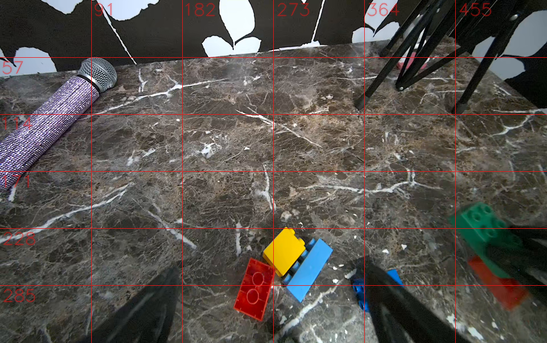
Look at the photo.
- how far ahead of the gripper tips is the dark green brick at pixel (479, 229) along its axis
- About 8.5cm.
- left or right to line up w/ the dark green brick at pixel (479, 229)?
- The answer is right.
